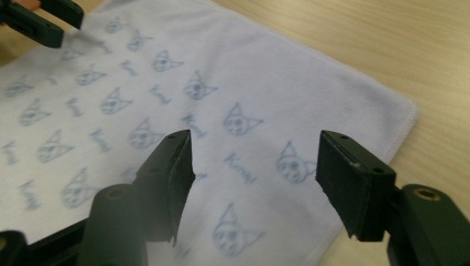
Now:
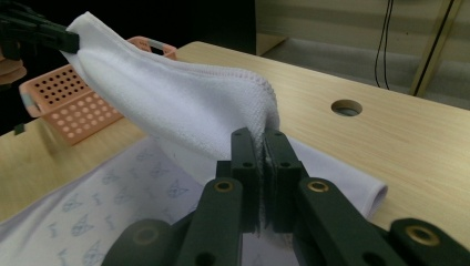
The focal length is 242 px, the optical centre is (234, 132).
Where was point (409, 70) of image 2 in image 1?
out of view
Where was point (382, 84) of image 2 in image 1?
out of view
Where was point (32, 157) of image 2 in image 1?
out of view
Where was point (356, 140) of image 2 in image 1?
[430, 11]
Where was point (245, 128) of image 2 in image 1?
moved
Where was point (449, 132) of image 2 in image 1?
out of view
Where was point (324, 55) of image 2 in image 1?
out of view
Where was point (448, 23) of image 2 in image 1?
out of view
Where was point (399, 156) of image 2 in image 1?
out of view
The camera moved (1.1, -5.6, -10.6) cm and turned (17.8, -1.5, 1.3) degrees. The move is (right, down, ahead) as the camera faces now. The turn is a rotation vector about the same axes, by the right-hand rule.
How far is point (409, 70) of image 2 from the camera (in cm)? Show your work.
Same point in image 1: out of view, so can't triangulate
Estimated depth ≈ 139.6 cm
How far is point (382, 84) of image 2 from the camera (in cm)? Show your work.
Same point in image 1: out of view, so can't triangulate
Estimated depth ≈ 147.2 cm
